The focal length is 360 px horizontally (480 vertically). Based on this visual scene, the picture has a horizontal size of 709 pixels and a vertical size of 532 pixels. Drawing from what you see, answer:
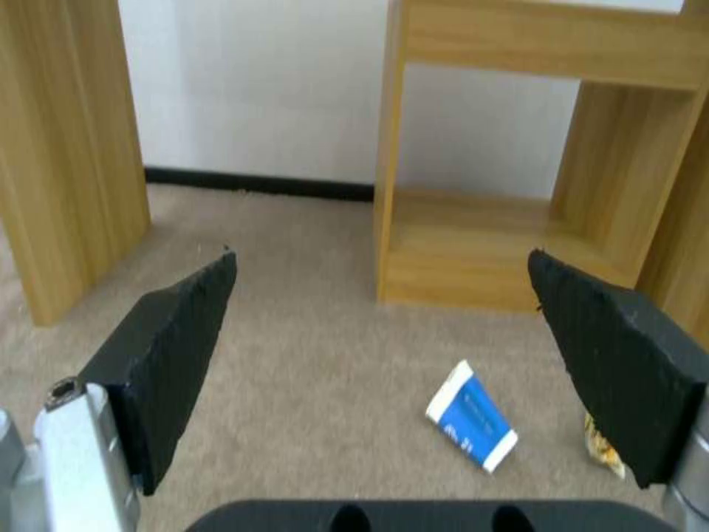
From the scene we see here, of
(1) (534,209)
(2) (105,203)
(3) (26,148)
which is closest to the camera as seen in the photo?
(3) (26,148)

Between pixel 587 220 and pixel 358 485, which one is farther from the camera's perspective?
pixel 587 220

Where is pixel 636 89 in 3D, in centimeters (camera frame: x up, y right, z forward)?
(29.9, 63.5, 79.4)

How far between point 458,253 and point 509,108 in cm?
53.9

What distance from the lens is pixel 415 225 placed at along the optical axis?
93.6 cm

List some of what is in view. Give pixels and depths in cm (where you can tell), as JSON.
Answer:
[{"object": "blue-white carton", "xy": [473, 423], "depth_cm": 55.2}, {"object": "yellow scrap", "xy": [601, 447]}]

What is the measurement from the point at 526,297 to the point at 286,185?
813mm

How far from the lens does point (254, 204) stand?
1.193 m

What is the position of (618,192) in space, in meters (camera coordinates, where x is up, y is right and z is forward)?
(0.132, 0.624, 0.834)

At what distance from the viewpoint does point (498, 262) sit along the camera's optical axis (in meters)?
0.825

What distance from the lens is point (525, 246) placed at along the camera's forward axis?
891 millimetres

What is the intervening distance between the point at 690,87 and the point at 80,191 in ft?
4.016

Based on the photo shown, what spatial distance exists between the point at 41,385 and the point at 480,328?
83.1cm

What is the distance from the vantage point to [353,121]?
119.7 cm

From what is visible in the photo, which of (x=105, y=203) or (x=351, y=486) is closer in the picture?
(x=351, y=486)

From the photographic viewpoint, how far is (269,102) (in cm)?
118.0

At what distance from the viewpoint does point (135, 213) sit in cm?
96.5

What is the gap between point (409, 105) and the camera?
1.154 metres
